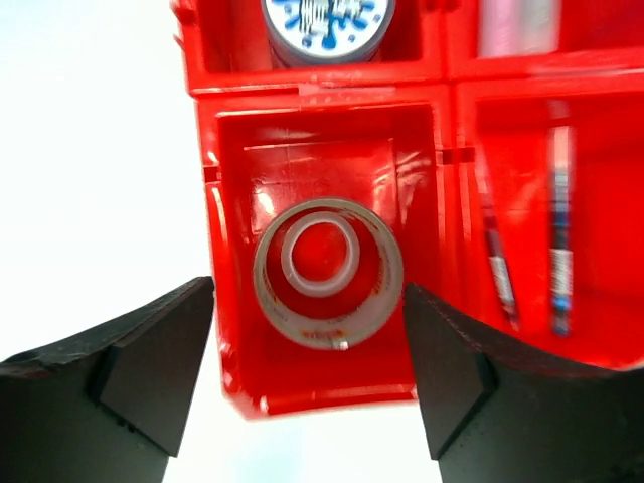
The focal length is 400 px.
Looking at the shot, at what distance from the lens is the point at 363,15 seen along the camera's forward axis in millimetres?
186

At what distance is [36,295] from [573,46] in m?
0.382

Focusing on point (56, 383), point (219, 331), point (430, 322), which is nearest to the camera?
point (56, 383)

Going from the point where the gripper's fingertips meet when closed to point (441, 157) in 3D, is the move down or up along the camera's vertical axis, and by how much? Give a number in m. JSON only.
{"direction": "up", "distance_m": 0.058}

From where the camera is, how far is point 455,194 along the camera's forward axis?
189 mm

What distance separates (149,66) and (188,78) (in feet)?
0.312

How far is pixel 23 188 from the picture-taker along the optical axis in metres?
0.251

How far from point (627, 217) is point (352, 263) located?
15.9 centimetres

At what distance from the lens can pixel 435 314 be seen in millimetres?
107

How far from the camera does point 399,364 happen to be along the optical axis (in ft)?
0.782

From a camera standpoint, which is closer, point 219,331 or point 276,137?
point 219,331

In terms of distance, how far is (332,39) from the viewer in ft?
0.609

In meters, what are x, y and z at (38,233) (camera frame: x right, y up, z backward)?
(-0.183, 0.007, -0.253)

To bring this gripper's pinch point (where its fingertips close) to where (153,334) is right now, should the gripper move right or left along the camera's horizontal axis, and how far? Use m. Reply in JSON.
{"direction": "left", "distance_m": 0.036}

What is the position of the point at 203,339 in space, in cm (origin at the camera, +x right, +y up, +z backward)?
(-4.2, -3.3, -14.0)

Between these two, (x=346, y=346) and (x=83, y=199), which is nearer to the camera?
(x=346, y=346)

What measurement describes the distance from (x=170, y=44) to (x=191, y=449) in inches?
10.60

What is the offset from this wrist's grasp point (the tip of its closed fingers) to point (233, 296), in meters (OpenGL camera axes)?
(-0.036, -0.008, -0.040)

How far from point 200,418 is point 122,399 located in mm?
207

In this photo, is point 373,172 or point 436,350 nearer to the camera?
point 436,350

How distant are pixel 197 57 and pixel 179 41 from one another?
13 mm

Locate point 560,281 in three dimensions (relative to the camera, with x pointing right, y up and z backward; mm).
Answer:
(163, -25, -267)

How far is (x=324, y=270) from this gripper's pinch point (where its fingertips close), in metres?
0.113

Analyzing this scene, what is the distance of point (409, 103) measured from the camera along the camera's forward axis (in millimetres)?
184

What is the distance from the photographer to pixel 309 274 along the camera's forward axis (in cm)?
26.1

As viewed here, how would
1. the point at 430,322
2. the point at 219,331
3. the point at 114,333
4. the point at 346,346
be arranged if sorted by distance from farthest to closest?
1. the point at 346,346
2. the point at 219,331
3. the point at 430,322
4. the point at 114,333

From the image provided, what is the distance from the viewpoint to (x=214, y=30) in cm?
19.7
